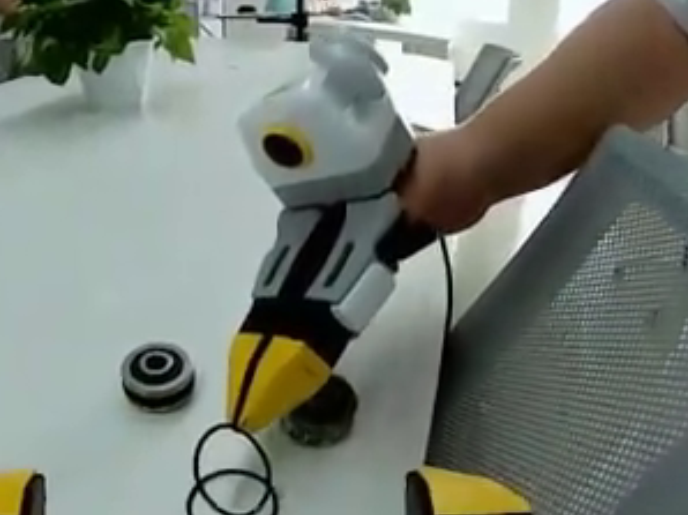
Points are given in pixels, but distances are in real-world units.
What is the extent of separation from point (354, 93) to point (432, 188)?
2.77 inches

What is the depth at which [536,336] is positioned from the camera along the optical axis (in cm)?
28.2

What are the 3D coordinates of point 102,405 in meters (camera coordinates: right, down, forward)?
(-0.137, 0.088, 0.250)

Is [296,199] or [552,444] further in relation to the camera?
[296,199]

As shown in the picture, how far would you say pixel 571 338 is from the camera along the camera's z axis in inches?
9.95

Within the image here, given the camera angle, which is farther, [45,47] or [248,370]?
[45,47]

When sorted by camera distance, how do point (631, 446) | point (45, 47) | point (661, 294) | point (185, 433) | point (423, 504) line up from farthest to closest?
point (45, 47) → point (185, 433) → point (661, 294) → point (631, 446) → point (423, 504)

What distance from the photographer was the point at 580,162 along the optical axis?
29.5 centimetres

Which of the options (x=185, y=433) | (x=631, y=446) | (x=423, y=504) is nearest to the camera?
(x=423, y=504)

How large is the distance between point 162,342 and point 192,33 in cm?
68.3

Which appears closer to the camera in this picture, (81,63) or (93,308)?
(93,308)

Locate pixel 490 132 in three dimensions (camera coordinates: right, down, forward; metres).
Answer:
(0.092, -0.075, 0.284)

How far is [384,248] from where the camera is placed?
0.775 feet

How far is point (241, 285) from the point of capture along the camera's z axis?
1.220 ft

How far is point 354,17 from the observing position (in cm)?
392.7

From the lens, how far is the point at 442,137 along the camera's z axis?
28.2cm

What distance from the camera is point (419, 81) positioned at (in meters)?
1.182

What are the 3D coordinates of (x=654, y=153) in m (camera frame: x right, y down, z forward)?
(0.179, -0.056, 0.232)

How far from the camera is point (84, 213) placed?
0.446 m

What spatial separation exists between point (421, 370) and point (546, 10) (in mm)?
5501

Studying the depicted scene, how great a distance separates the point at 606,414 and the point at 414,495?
0.492ft

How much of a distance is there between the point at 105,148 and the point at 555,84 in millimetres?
583

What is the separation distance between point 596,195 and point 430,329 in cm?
15.2
